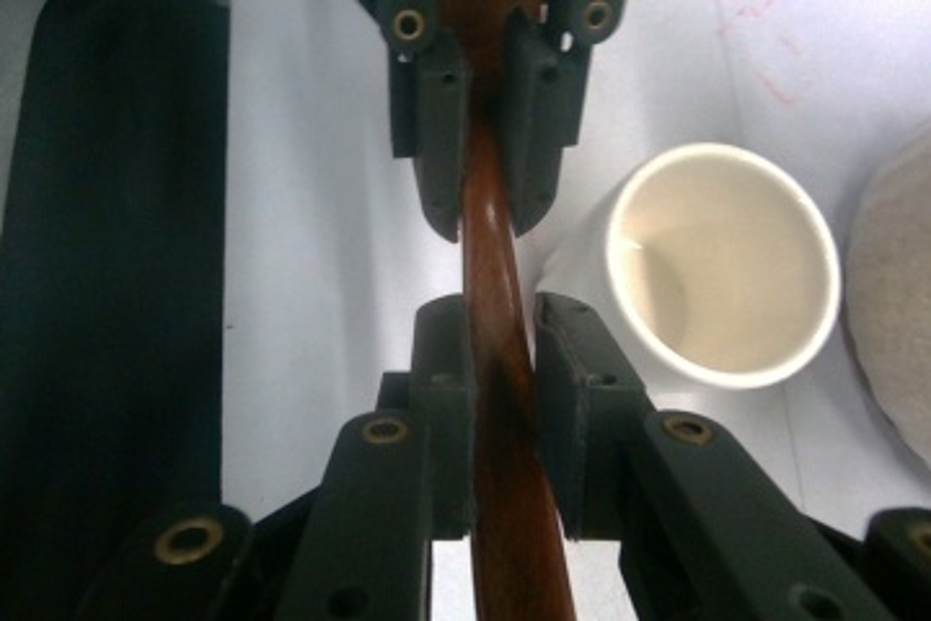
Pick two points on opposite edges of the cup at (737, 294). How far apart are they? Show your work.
Physical size ≈ 6.2 cm
Opposite edges: (615, 191), (810, 357)
Apparent size = √((810 - 615)² + (357 - 191)²) = 256 px
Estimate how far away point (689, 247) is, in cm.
18.6
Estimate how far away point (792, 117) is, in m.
0.23
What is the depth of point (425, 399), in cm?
7.4
